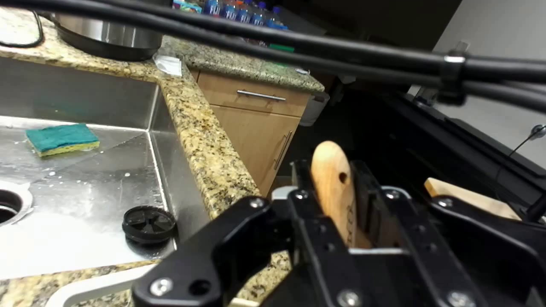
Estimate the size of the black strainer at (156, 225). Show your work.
Real size ≈ 8.5 cm
Edges: (122, 225), (175, 225)
Size in pixels = 175 − 122 = 53 px
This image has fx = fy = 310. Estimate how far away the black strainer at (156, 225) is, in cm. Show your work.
Depth = focal length × real size ÷ size in pixels = 310 × 8.5 ÷ 53 = 49.7 cm
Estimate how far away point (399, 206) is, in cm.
11.8
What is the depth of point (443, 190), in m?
0.728
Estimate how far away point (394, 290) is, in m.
0.082
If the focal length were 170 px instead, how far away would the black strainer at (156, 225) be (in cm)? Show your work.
Depth = focal length × real size ÷ size in pixels = 170 × 8.5 ÷ 53 = 27.3 cm
